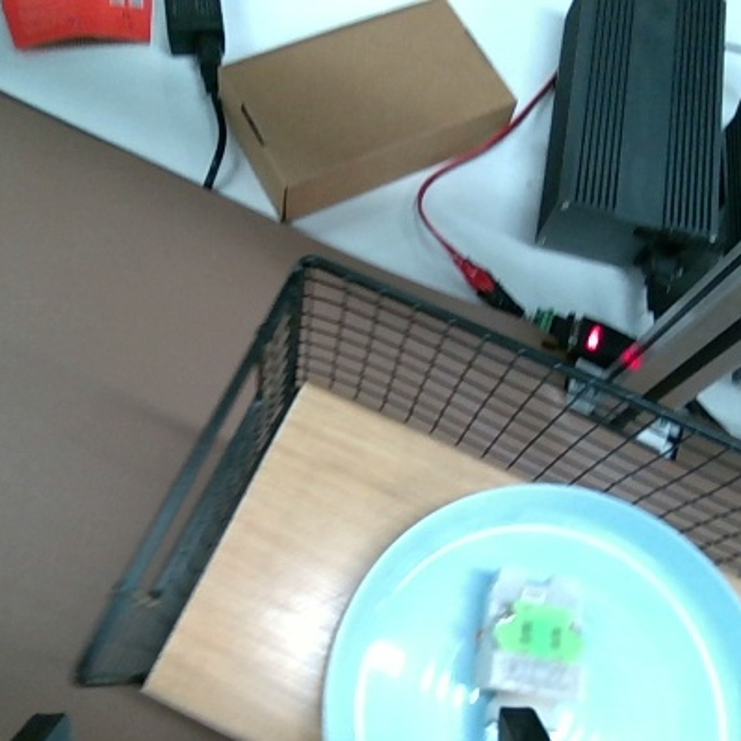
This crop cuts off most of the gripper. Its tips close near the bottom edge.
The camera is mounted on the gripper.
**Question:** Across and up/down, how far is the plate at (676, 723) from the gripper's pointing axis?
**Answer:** Right by 15.1 centimetres, down by 6.0 centimetres.

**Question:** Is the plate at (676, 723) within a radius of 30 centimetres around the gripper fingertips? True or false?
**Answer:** True.

